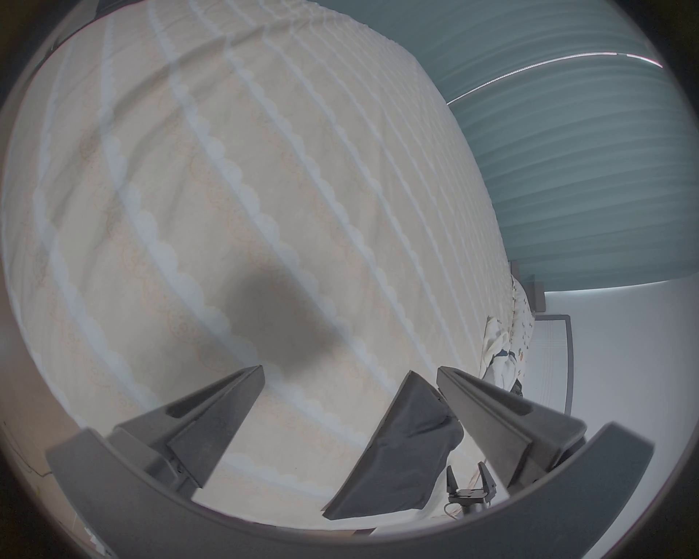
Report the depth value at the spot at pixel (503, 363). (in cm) Close to 45.9 cm.
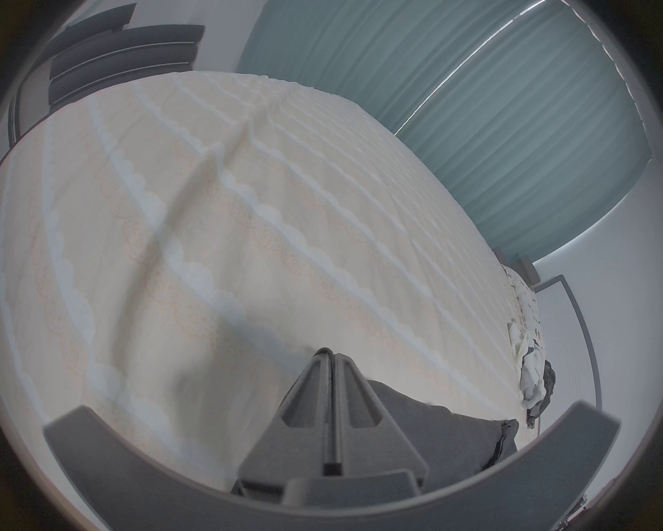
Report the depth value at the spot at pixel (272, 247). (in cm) Close to 13.0 cm.
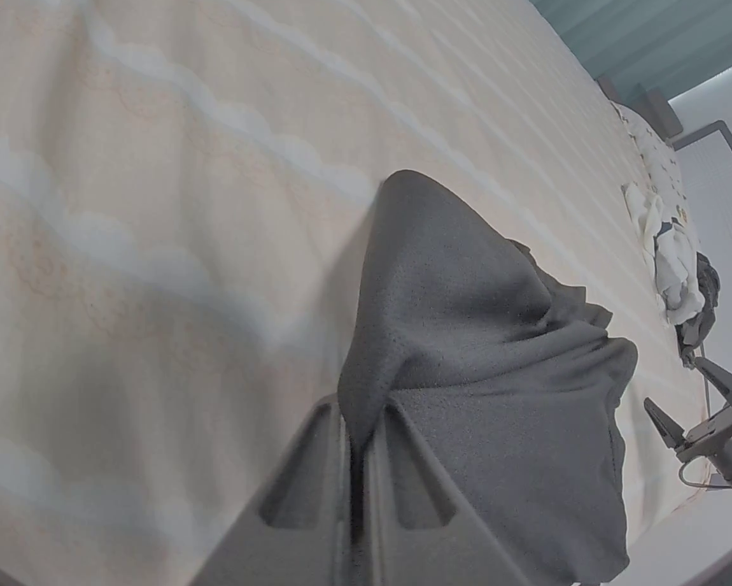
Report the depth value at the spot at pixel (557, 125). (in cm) Close to 40.1 cm.
